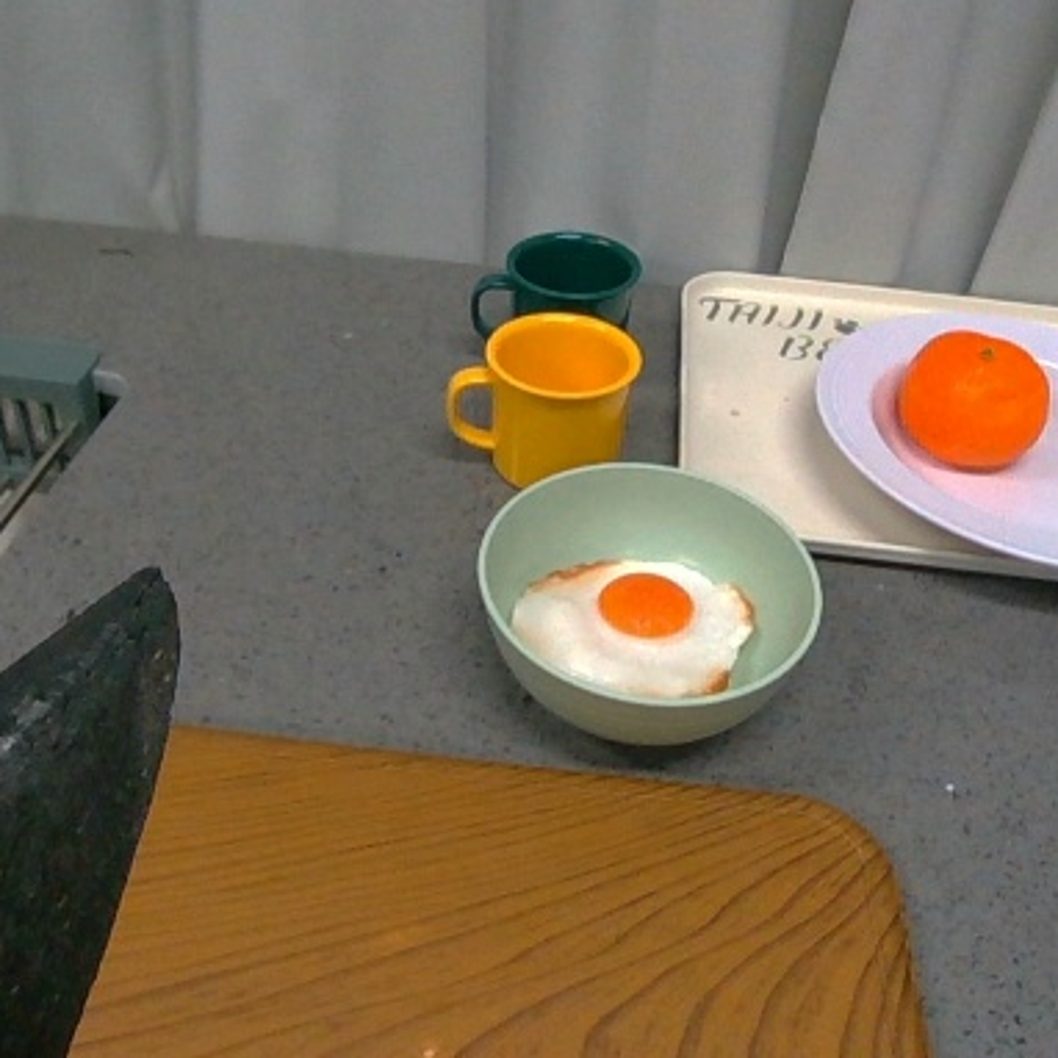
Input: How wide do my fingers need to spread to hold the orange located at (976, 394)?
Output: 0.071 m
